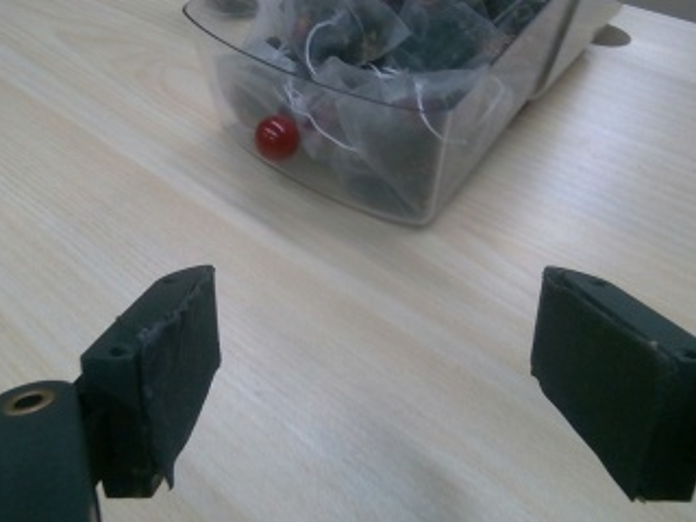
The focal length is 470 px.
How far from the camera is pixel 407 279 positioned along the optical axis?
0.181 metres

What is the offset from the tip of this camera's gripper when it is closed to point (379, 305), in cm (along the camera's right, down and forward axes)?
(0.6, 1.0, 5.9)

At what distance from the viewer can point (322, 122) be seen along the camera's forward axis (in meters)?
0.173

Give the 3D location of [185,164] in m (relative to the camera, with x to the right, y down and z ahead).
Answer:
(-0.075, -0.045, 0.217)

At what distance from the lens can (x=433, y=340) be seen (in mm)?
165

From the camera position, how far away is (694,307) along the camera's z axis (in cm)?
18.5

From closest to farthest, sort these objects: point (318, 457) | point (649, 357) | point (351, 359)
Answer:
point (649, 357) < point (318, 457) < point (351, 359)

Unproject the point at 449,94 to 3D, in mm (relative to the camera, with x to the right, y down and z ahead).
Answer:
(34, -57, 163)

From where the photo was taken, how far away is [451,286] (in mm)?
181

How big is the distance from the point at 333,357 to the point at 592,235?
12.8 centimetres

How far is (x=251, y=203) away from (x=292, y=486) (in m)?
0.116

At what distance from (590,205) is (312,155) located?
131 millimetres

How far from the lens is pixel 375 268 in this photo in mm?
184

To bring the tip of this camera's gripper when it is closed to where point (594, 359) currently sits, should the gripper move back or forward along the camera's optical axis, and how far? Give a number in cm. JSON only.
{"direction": "back", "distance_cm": 3.2}

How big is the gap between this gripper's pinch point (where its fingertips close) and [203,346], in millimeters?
42

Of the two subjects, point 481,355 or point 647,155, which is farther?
point 647,155

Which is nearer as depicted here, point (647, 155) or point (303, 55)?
point (303, 55)

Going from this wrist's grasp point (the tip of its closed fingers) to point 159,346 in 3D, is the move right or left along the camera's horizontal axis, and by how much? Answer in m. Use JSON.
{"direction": "left", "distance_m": 0.033}

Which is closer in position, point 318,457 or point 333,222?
point 318,457

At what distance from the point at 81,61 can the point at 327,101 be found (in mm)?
196

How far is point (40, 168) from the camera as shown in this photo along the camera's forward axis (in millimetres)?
208

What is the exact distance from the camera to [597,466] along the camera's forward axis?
0.141 m

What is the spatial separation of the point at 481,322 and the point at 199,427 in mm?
101

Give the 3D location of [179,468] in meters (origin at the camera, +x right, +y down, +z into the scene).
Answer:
(-0.047, 0.058, 0.130)

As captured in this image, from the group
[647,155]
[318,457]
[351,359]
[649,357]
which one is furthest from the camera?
[647,155]

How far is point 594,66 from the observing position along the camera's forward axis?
1.040 ft

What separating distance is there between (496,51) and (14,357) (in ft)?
0.734
